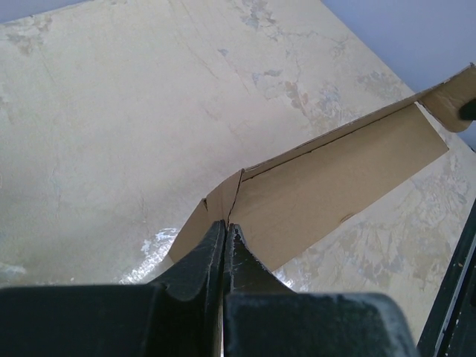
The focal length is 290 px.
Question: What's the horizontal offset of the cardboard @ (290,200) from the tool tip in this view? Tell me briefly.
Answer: Should be 4.3 centimeters right.

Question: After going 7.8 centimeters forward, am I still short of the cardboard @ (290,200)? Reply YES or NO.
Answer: NO.

